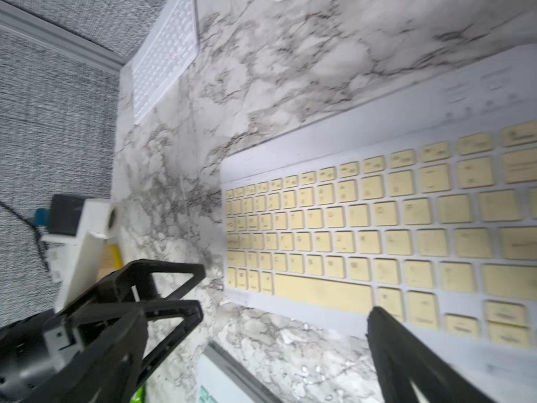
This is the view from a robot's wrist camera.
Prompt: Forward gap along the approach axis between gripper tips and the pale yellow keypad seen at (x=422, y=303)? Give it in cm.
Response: 3.5 centimeters

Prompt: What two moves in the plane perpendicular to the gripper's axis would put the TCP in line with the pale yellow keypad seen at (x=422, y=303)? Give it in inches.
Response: right by 4.0 inches, then down by 1.1 inches

